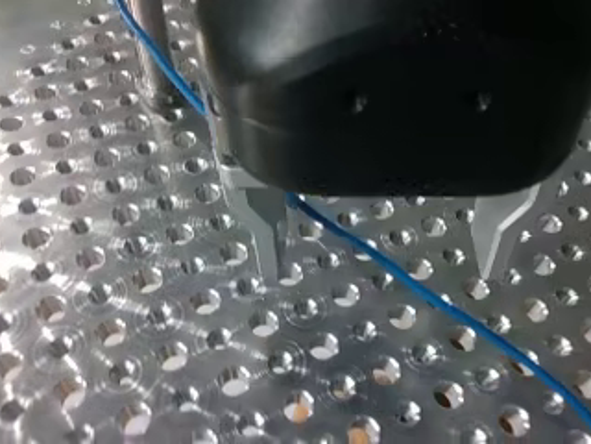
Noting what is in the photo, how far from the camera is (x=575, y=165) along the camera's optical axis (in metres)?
0.222

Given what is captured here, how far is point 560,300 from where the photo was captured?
0.607ft

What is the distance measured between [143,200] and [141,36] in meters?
0.058

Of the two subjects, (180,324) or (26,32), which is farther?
(26,32)

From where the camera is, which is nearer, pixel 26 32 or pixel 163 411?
pixel 163 411

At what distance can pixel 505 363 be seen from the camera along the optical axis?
0.171m

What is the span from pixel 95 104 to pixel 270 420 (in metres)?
0.145

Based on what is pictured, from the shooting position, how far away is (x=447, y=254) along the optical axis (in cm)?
19.4

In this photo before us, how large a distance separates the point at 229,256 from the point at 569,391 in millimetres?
116

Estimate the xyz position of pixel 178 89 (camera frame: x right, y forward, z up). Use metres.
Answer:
(-0.047, 0.231, 0.053)

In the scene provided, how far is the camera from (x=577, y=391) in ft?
0.545

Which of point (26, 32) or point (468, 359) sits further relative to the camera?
point (26, 32)

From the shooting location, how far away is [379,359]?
0.170m

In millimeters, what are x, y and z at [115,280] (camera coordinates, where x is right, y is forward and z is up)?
(-57, 183, -19)

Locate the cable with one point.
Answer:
(423, 293)

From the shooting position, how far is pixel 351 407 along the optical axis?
0.161 metres

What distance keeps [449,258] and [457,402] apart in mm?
51

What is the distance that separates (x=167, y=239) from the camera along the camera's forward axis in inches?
7.60
